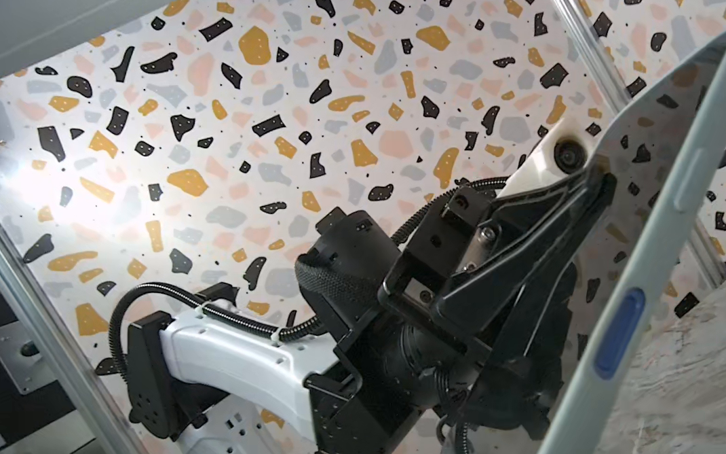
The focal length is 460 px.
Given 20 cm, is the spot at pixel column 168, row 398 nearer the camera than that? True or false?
False

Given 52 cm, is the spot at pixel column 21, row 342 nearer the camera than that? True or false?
False

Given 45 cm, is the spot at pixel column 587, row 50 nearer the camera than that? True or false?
False

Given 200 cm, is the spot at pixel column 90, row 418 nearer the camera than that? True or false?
True

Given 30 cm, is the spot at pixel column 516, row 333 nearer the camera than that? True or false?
True

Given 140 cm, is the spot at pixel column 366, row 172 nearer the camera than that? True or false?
True

